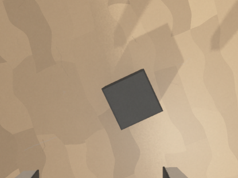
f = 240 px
- the block left/right of gripper: right
- the block camera distance: 17 centimeters
- Hand cam up/down from the gripper's centerline for the block: up
